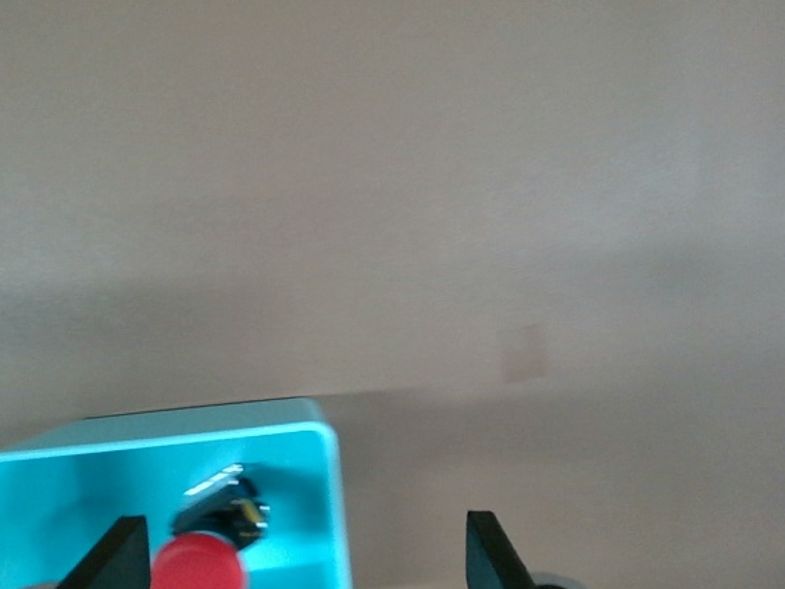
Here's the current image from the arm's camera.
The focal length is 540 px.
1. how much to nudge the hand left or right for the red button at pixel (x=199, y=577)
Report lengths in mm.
My estimate is 47 millimeters left.
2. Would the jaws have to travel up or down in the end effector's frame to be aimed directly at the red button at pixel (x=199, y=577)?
Shift down.
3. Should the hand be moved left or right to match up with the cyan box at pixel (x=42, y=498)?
Left, judging by the image.
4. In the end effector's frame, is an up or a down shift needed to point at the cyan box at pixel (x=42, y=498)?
It's down.
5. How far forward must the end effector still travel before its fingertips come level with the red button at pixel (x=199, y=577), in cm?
About 4.4 centimeters.
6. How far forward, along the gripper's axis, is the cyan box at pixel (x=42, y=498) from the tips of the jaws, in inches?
Around 3.3 inches forward.
